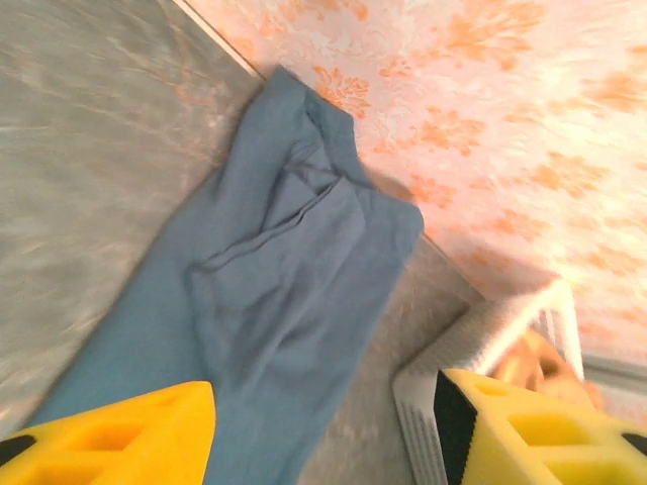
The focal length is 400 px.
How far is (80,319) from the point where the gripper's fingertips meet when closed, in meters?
0.201

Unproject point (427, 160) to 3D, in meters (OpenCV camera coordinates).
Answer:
(0.098, -0.075, 0.357)

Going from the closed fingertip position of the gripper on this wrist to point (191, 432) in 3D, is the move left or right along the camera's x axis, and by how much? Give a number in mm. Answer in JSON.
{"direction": "left", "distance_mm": 27}

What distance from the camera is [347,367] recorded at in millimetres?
368

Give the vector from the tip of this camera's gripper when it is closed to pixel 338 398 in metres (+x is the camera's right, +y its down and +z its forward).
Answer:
(0.017, 0.107, 0.267)

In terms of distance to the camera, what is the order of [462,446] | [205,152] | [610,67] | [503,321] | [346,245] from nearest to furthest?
[462,446], [610,67], [205,152], [346,245], [503,321]

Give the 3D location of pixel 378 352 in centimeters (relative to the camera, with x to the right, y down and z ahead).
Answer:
(6.1, 11.0, 40.2)

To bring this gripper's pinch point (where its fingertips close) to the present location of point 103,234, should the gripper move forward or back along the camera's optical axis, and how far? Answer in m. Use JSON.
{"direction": "forward", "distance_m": 0.148}

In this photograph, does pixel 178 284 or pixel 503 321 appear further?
pixel 503 321

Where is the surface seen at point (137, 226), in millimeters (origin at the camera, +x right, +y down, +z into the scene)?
(-116, -11, 254)

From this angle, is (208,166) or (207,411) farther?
(208,166)

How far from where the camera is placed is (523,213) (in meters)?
0.374

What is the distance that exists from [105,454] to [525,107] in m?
0.292

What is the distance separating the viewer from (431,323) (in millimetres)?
459

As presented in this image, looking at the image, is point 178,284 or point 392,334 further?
point 392,334

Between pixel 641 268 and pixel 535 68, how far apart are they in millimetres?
266

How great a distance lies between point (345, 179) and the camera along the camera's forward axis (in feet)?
1.170

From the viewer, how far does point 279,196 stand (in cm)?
31.5

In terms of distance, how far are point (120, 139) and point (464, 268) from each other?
0.409m

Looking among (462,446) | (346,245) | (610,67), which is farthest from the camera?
(346,245)

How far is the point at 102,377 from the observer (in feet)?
0.796

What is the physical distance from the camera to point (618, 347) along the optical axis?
1.896 ft

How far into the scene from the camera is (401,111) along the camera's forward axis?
0.313 metres

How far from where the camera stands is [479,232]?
439mm

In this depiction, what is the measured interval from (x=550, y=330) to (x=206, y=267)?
0.430m

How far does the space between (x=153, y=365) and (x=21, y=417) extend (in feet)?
0.235

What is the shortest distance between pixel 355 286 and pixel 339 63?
0.195 m
